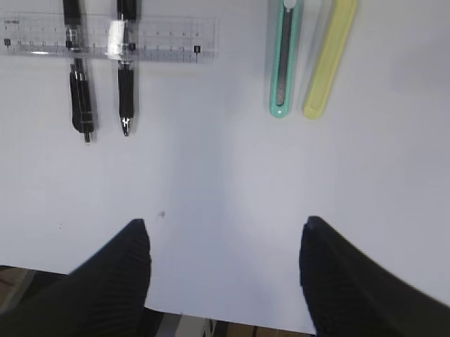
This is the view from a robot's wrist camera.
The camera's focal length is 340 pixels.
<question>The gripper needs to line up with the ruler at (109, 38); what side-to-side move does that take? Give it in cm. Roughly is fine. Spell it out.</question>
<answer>Left by nine centimetres</answer>
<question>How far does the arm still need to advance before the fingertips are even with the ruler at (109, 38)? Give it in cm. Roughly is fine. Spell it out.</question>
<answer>Nineteen centimetres</answer>
